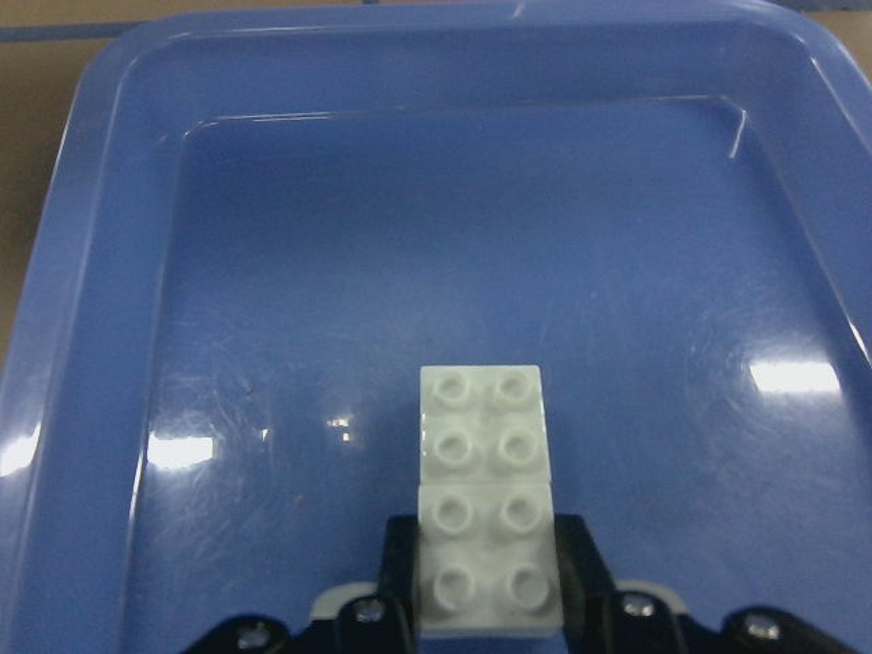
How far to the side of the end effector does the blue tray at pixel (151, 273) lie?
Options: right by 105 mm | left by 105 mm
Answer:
left by 105 mm
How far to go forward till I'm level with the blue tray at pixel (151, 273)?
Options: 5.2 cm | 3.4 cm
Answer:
5.2 cm
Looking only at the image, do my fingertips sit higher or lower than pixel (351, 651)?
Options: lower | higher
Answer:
higher
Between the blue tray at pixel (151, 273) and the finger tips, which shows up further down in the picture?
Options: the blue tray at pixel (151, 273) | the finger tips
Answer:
the finger tips
